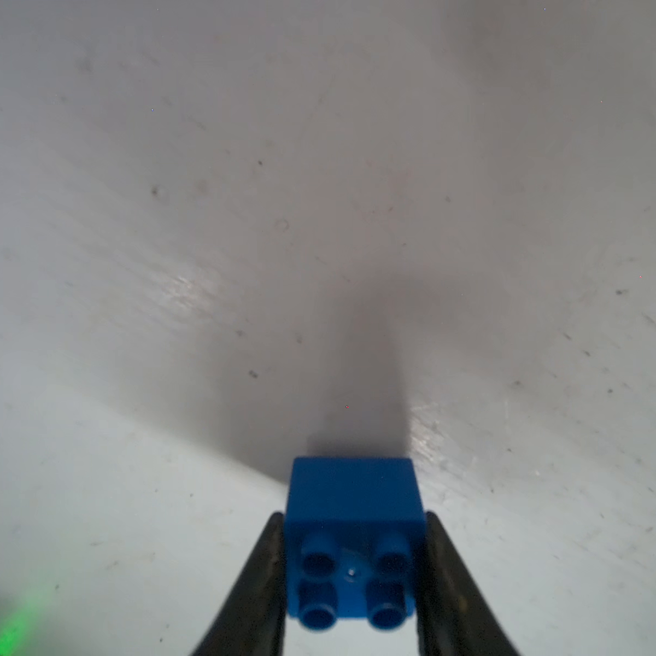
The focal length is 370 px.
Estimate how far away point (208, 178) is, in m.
0.078
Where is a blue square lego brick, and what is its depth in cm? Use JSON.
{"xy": [355, 517], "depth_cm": 8.0}
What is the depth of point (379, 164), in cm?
7.8
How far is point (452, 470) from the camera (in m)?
0.108
